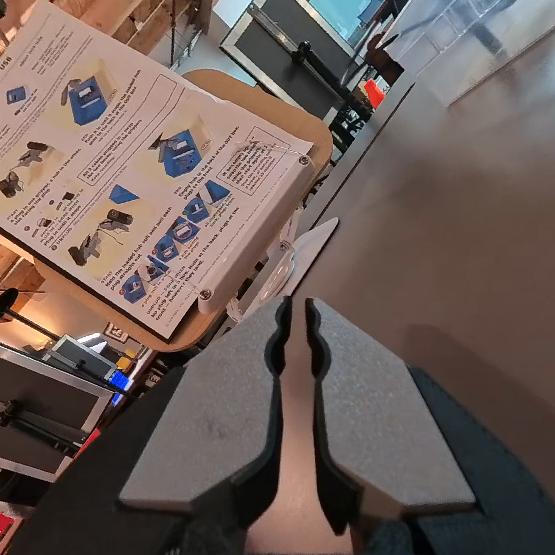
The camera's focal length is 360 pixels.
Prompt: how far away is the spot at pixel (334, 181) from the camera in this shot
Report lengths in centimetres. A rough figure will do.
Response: 74

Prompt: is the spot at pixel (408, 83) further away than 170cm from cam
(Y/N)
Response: N

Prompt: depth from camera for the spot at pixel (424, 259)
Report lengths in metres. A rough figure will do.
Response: 0.26

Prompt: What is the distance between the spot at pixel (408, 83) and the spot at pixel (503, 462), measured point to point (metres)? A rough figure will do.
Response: 0.82

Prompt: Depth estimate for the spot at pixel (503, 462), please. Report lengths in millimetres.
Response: 63

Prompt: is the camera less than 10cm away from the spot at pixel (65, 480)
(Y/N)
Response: Y

